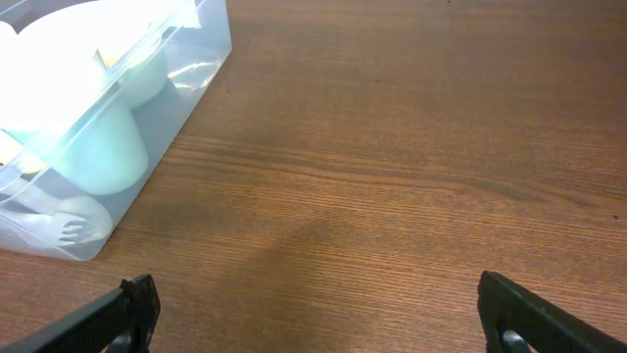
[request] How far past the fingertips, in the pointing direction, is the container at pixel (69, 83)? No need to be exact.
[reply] Approximately 13 centimetres.
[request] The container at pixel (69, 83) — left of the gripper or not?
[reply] yes
